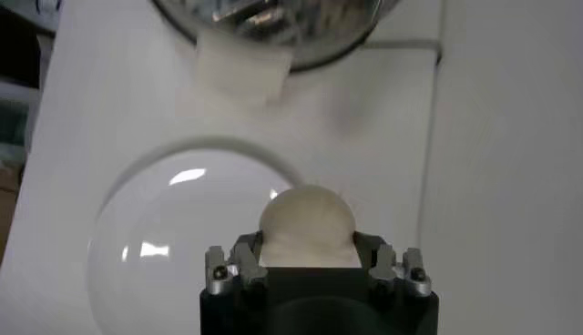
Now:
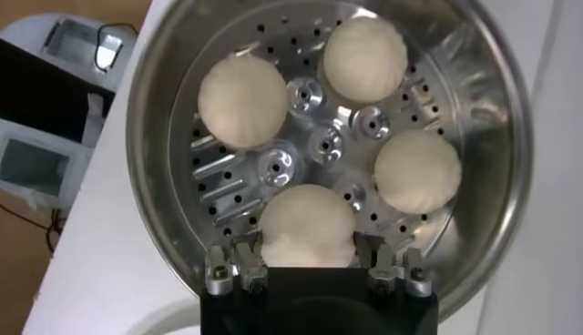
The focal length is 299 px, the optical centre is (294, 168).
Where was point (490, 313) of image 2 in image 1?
[436, 130]
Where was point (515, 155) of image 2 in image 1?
out of view
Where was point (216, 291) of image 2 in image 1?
on the gripper
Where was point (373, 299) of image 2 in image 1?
on the gripper
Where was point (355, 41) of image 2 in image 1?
out of view
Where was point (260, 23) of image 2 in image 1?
out of view
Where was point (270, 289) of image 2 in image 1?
on the gripper
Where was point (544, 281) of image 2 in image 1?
[469, 80]
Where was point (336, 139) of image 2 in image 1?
out of view
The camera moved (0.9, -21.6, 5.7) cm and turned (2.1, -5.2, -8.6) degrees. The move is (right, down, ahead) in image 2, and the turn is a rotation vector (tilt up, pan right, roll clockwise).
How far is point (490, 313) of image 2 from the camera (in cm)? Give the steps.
In image 1: (436, 130)
Lens distortion: small
With the camera's turn undone = (436, 130) rotated by (-2.1, 5.2, 8.6) degrees = (474, 164)
Disparity in y = 164 - 313 = -149 px
Pixels from centre = 164 - 168 = -4 px
Depth = (focal length * move down - pixels from centre * move ahead) / disparity = (299 * (-21.6) - (-4) * 5.7) / (-149) = (-6458.4 - (-22.8)) / (-149) = -6435.6 / (-149) = 43.2 cm
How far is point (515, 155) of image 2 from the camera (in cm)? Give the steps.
In image 1: out of view, so can't triangulate
Depth by eye: about 22.5 cm
